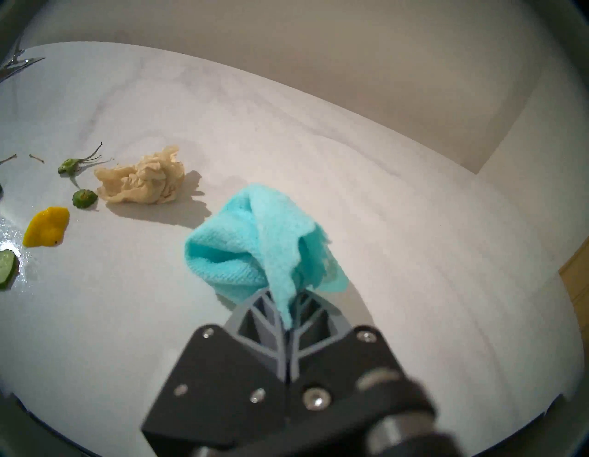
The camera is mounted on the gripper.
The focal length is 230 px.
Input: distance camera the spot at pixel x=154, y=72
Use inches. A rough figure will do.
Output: Approximately 17 in.
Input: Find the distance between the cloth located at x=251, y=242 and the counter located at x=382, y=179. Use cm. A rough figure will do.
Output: Approximately 32 cm.
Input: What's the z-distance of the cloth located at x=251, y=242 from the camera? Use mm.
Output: Approximately 114 mm.
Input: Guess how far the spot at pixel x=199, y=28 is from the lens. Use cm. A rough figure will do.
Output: Approximately 70 cm.
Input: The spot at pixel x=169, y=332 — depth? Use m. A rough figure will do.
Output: Approximately 0.12 m.
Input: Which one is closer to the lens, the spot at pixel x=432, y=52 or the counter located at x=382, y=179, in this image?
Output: The counter located at x=382, y=179.
